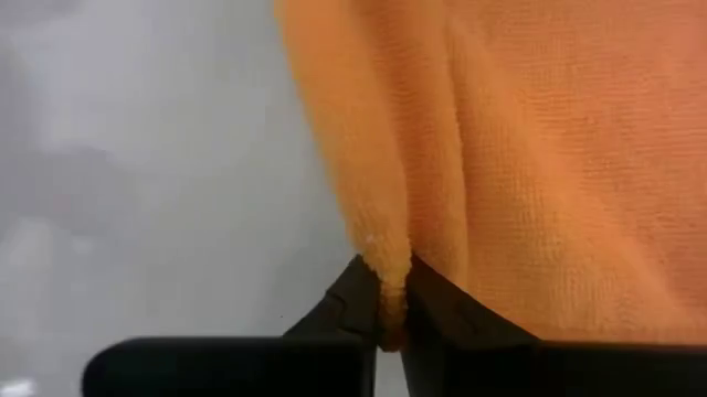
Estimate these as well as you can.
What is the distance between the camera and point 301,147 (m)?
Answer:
0.131 m.
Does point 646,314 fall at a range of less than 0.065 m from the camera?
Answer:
No.
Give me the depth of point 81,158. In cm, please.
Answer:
14.4 cm.
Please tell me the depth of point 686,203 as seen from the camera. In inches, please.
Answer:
4.4 in.
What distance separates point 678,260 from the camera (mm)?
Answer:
110 mm.
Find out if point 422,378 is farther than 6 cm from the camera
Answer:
Yes.
